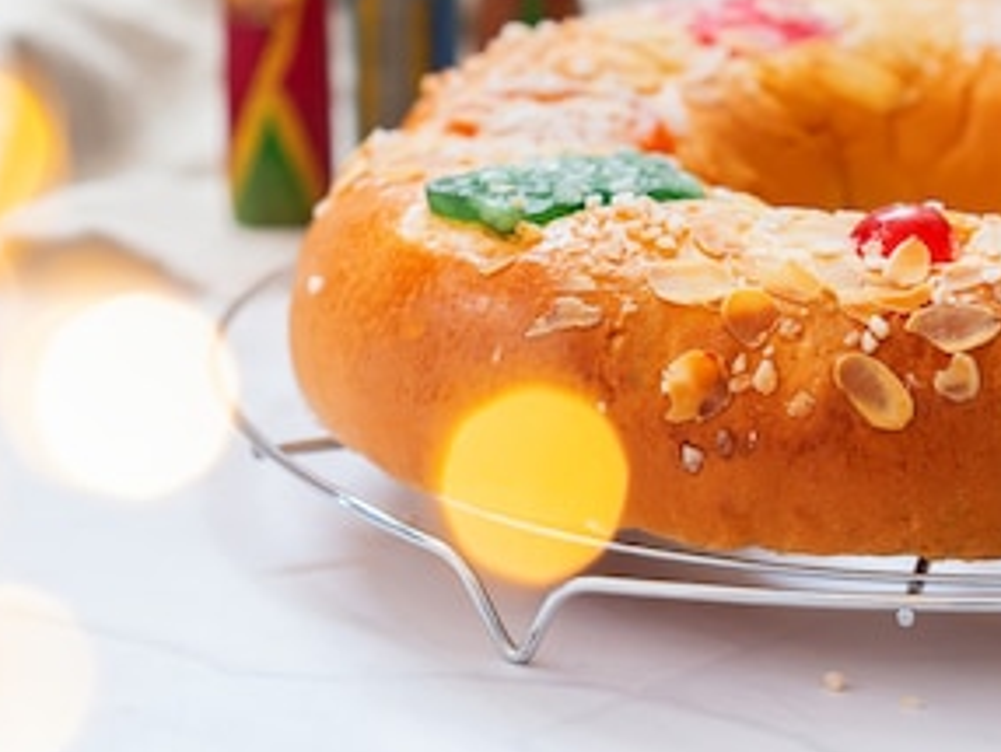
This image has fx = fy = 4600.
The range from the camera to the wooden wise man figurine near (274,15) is 120.5 centimetres.
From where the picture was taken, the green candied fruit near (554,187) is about 96.0 centimetres away.
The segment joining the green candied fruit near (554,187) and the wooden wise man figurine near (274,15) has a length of 26.1 centimetres.
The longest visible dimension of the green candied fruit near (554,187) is 5.6 centimetres.
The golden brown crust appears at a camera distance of 90.0 centimetres.
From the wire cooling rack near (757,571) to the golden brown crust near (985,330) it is 6.9 centimetres.
